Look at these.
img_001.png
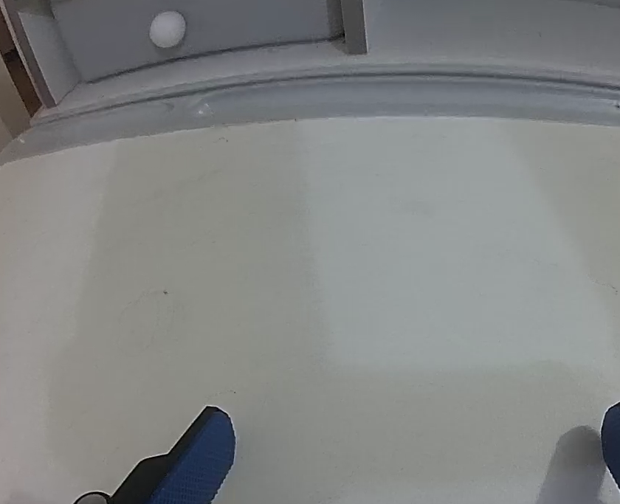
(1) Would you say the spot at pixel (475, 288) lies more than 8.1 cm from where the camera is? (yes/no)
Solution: yes
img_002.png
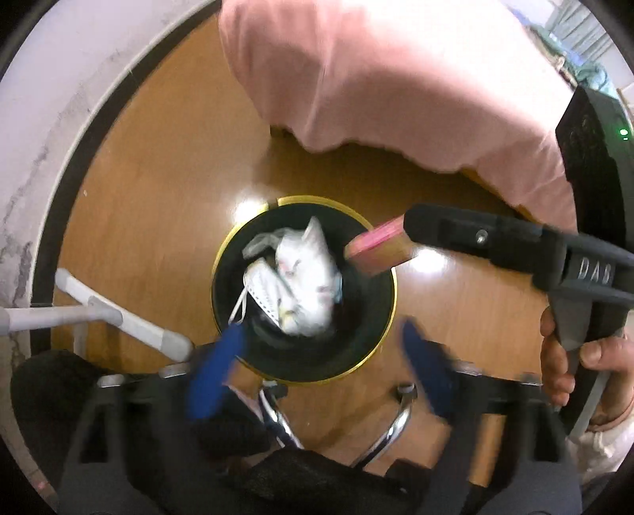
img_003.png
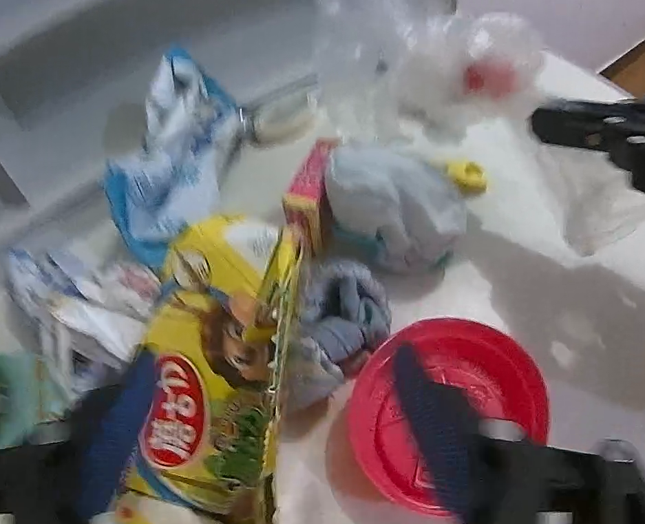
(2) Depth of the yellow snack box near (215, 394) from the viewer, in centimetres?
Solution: about 14.5 cm
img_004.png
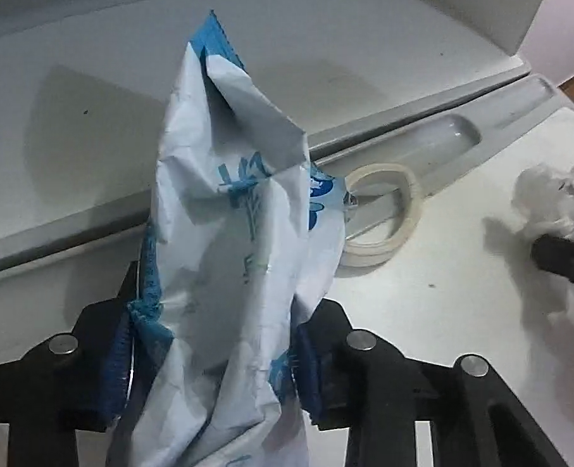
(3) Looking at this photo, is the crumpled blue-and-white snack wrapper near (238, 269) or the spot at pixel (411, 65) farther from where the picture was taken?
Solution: the spot at pixel (411, 65)
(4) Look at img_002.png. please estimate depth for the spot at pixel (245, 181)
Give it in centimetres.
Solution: about 25.3 cm
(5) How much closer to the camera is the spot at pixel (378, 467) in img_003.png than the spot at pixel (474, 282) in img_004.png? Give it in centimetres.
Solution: 3.9 cm
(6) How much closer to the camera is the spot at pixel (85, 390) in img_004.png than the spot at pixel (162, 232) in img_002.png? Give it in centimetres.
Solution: 16.4 cm
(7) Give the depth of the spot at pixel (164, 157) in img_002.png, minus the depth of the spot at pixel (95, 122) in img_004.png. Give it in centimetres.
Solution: 5.8 cm
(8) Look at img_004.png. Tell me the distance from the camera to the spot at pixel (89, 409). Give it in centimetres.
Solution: about 6.3 cm
